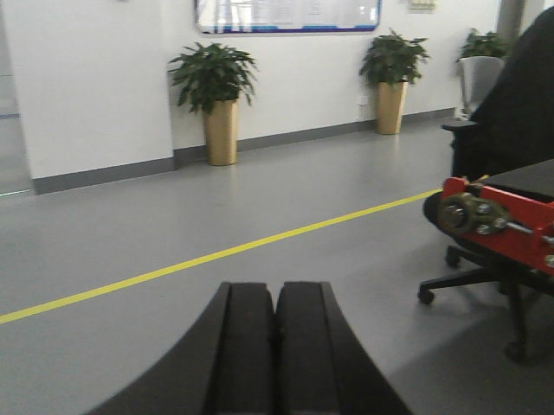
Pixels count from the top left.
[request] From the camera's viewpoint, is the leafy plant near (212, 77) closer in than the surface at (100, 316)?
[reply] no
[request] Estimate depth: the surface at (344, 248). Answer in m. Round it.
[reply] approx. 2.2 meters
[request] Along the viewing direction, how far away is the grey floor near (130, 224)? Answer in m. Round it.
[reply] approx. 2.5 meters
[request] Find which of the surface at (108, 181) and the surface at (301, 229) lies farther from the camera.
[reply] the surface at (108, 181)
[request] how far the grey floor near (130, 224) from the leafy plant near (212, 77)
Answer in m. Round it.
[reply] approx. 1.4 meters
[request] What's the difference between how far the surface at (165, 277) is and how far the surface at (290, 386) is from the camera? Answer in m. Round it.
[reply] approx. 1.9 meters
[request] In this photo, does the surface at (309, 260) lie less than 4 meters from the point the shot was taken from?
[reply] yes
